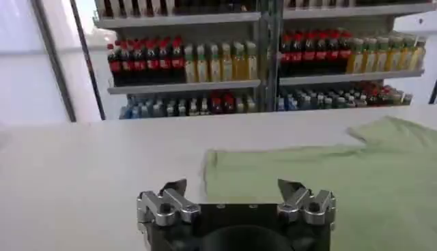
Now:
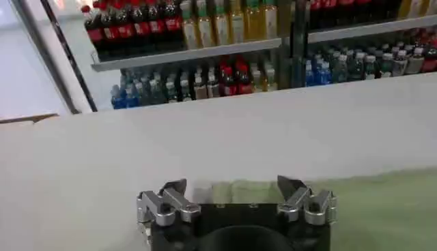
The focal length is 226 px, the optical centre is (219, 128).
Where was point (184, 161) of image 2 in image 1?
[192, 144]
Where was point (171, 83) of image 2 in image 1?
[171, 108]
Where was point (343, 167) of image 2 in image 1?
[271, 147]
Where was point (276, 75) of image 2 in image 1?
[257, 107]
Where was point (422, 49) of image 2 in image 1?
[365, 96]
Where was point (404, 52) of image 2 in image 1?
[353, 97]
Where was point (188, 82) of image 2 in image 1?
[185, 108]
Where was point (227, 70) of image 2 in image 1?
[217, 101]
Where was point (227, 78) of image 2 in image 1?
[217, 107]
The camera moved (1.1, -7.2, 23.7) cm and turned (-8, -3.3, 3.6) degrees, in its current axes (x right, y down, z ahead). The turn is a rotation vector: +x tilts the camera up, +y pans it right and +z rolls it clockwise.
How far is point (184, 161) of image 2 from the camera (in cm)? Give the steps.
Same point in image 1: (192, 144)
Lens distortion: small
With the camera's turn undone = (192, 144) rotated by (8, 3.3, -3.6) degrees = (205, 114)
Parallax in y = 114 - 161 = -47 px
Pixels from centre = 114 - 128 = -14 px
Depth = (focal length * move down - pixels from centre * move ahead) / parallax = (226 * (-7.2) - (-14) * 23.7) / (-47) = (-1627.2 - (-331.8)) / (-47) = -1295.4 / (-47) = 27.6 cm
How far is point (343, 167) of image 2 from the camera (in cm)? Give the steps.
Same point in image 1: (271, 147)
Lens distortion: small
With the camera's turn undone = (271, 147) rotated by (8, 3.3, -3.6) degrees = (285, 112)
Parallax in x = 285 - 343 = -58 px
Pixels from centre = 285 - 219 = 66 px
Depth = (focal length * move right - pixels from centre * move ahead) / parallax = (226 * 1.1 - 66 * 23.7) / (-58) = (248.6 - 1564.2) / (-58) = -1315.6 / (-58) = 22.7 cm
